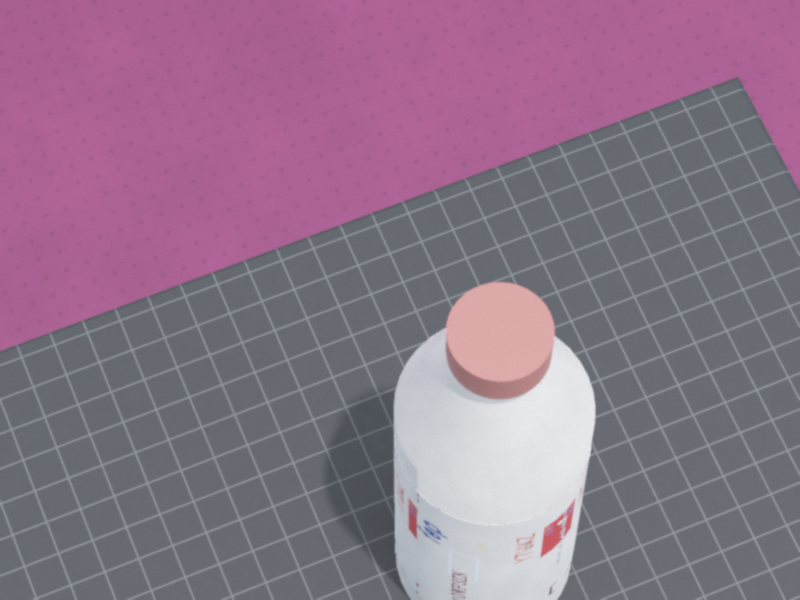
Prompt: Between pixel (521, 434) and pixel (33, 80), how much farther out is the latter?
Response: I'd say 95.5 cm.

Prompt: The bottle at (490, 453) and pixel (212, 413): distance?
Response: ~18.7 cm

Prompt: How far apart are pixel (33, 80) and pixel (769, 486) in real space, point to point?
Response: Straight line: 90.1 cm.

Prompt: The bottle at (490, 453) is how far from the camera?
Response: Estimated at 76.2 cm.

